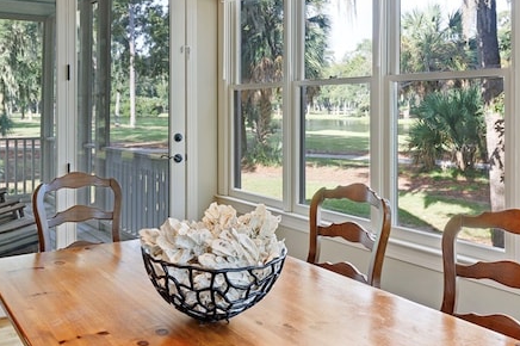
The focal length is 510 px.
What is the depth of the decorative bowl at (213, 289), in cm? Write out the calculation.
Edge pixels: (141, 257), (286, 259)
Real size ~ 33.5 cm
Apparent size = sqrt((286 - 141)**2 + (259 - 257)**2) = 145 px
Depth = focal length * real size / apparent size = 510 * 33.5 / 145 = 117.8 cm
